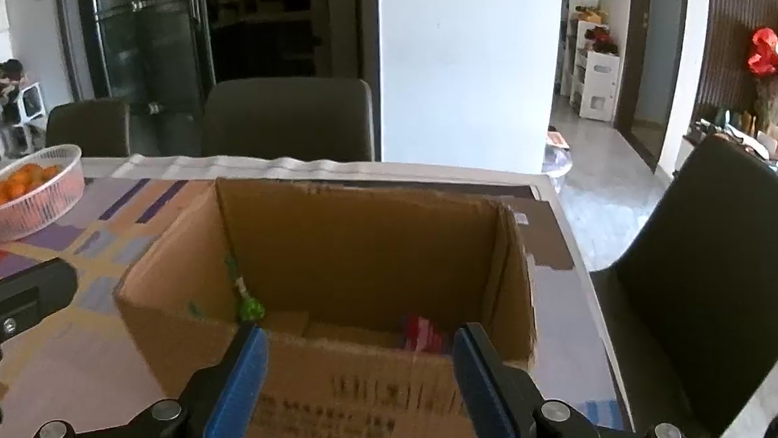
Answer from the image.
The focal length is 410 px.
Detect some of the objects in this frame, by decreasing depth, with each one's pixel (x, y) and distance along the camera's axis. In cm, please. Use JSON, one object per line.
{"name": "white storage shelf", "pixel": [594, 82], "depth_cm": 286.5}
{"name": "dark dining chair", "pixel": [100, 127], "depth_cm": 81.3}
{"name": "dark dining chair", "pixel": [308, 119], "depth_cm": 78.2}
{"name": "orange fruit", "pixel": [15, 188], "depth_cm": 52.0}
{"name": "pink snack package", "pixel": [420, 335], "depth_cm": 30.7}

